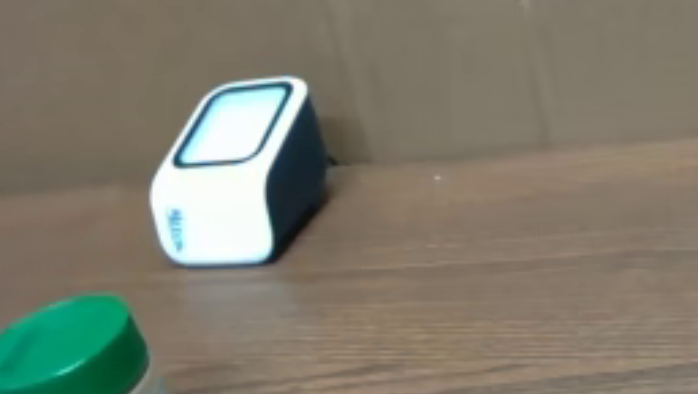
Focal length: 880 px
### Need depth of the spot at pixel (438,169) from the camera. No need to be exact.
approximately 66 cm

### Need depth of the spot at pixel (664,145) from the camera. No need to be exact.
approximately 59 cm

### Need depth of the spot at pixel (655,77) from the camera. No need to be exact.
approximately 59 cm

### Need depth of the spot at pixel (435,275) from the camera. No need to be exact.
approximately 52 cm

